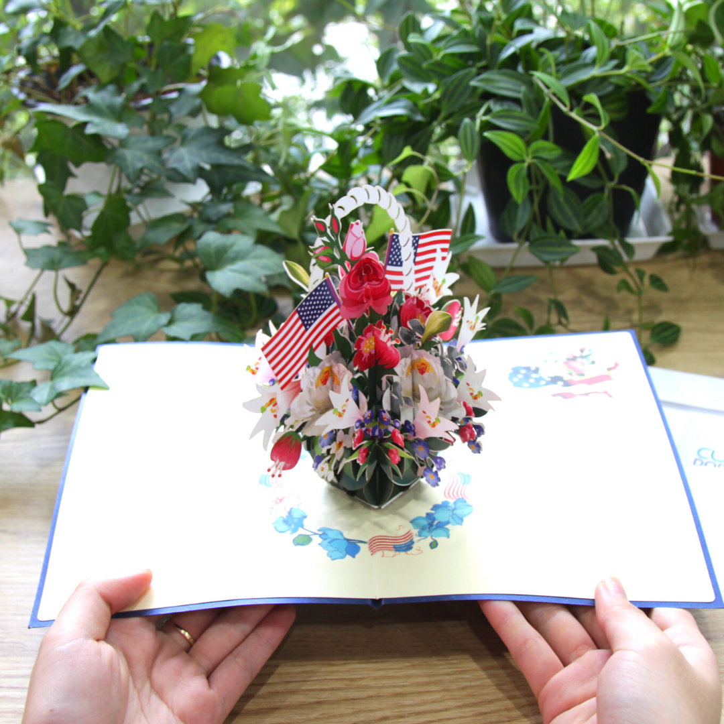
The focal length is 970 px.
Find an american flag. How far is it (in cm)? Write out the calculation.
Location: (304, 332)
Opposite edges: (274, 374), (334, 287)
Size in the image = √((334 - 274)² + (374 - 287)²) = 106 px
Real size ≈ 5.3 cm
Depth = focal length × real size / size in the image = 970 × 5.3 / 106 = 48.5 cm
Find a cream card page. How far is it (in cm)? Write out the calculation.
Location: (421, 544)
Opposite edges: (61, 494), (689, 494)
Size in the image = 689 - 61 = 628 px
Real size ≈ 36.3 cm
Depth = focal length × real size / size in the image = 970 × 36.3 / 628 = 56.1 cm
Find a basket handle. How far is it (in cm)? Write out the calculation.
Location: (395, 214)
Opposite edges: (355, 187), (413, 289)
Size in the image = √((413 - 355)² + (289 - 187)²) = 117 px
Real size ≈ 5.9 cm
Depth = focal length × real size / size in the image = 970 × 5.9 / 117 = 48.9 cm
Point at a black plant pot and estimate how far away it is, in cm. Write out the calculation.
Location: (574, 143)
Opposite edges: (485, 193), (657, 137)
Size in the image = √((657 - 485)² + (193 - 137)²) = 181 px
Real size ≈ 14.1 cm
Depth = focal length × real size / size in the image = 970 × 14.1 / 181 = 75.6 cm
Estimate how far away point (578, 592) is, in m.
0.515
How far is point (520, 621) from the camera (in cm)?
52.3
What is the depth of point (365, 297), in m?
0.477
